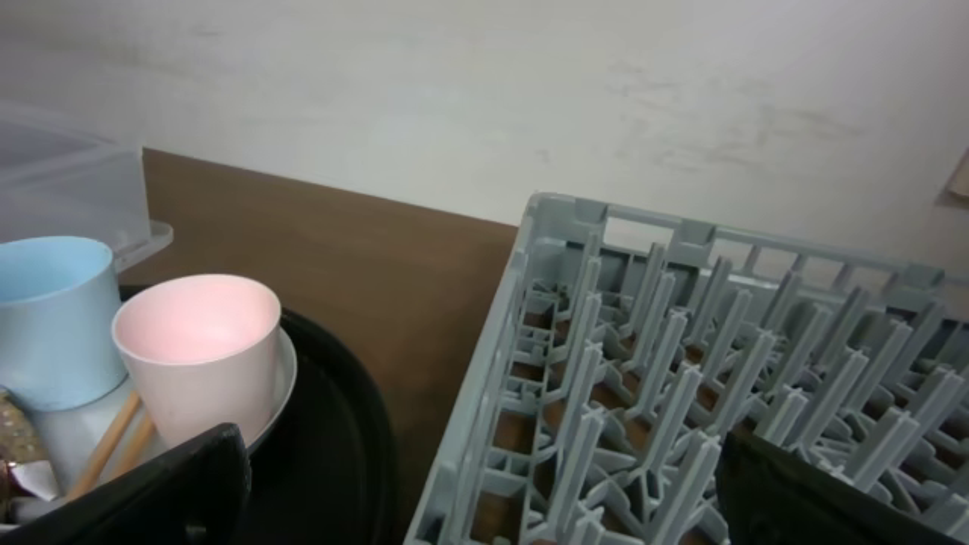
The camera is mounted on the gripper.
To reach the small pink cup seen at 193,327, the hand has to go left.
The lateral move that lines the hand up with the small black tray seen at 324,459 is 3.7 inches to the left.
The axial distance from the jaws to the small pink cup seen at 193,327 is 6.5 inches.
Only counting the approach direction, the small black tray seen at 324,459 is forward of the fingertip plane by 5.7 inches.
